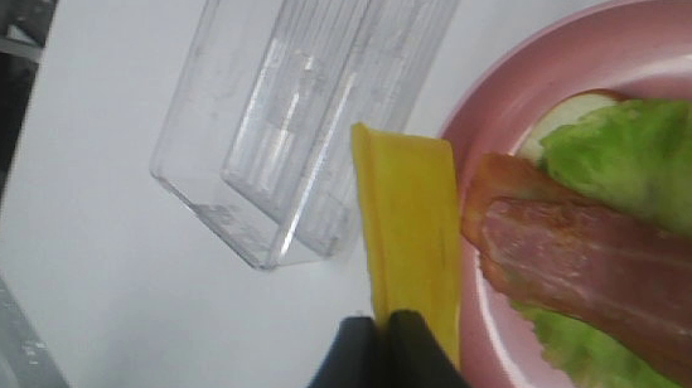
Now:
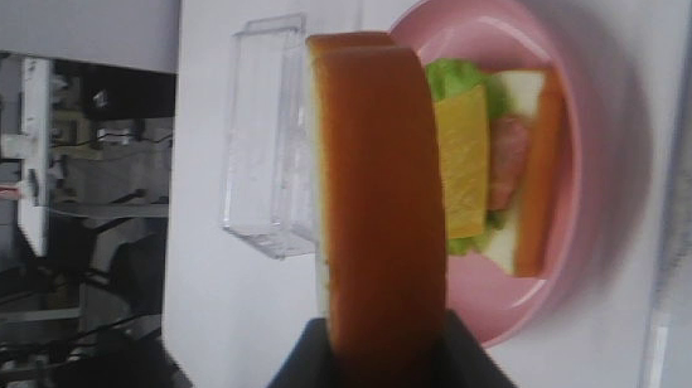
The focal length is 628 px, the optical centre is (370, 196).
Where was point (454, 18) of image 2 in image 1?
out of view
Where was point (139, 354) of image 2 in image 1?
out of view
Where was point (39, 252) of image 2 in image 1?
out of view
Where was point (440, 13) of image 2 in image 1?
[691, 21]
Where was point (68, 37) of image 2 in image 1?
out of view
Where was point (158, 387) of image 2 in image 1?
out of view
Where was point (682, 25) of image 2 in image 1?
out of view
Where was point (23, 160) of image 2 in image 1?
out of view
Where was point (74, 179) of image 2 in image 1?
out of view
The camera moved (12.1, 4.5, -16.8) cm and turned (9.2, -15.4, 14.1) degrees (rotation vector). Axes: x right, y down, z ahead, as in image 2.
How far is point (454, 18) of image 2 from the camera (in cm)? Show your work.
In image 1: out of view, so can't triangulate
Depth ≈ 37.4 cm
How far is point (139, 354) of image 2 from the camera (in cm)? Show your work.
In image 1: out of view, so can't triangulate
Depth ≈ 213.2 cm
